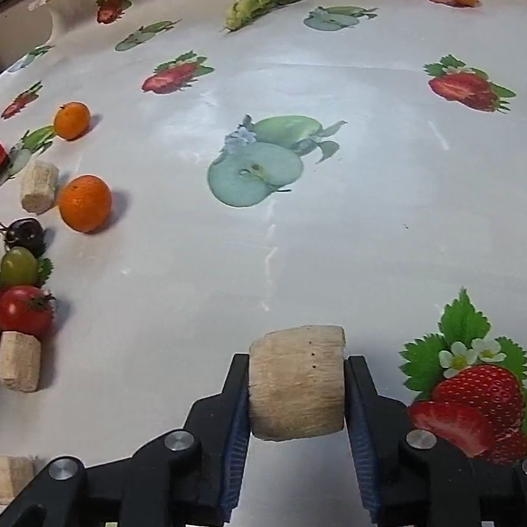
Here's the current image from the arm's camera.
the small beige chunk at (298, 389) grip opening (centimeters)	2.6
the small orange at (86, 199) depth value (centimeters)	21.0
the small beige chunk at (298, 389) distance to camera (centimeters)	10.3
